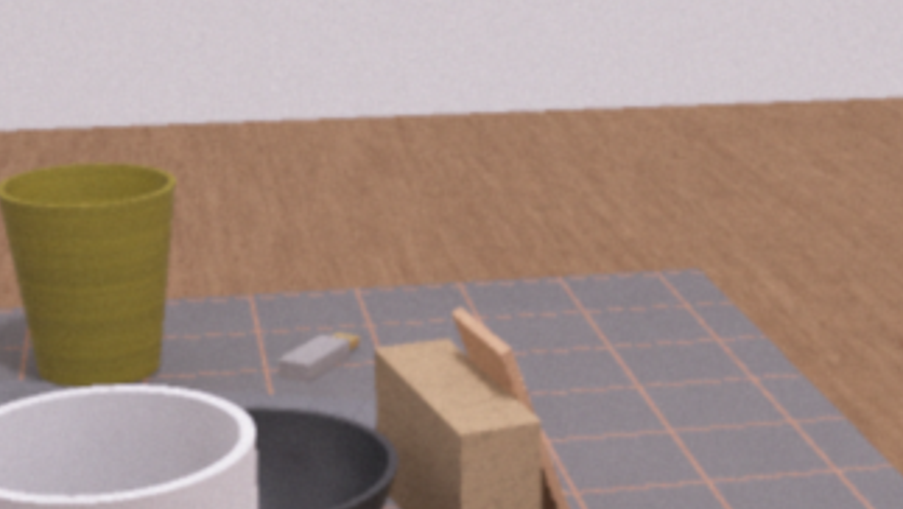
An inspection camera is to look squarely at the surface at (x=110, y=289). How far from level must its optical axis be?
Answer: ~8°
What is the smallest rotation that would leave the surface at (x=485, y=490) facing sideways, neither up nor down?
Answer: ~0°
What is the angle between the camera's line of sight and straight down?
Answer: ~73°
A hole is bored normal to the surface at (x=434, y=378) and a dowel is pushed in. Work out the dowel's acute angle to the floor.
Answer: ~90°
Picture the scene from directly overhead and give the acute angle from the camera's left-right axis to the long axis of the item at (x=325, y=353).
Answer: ~62°
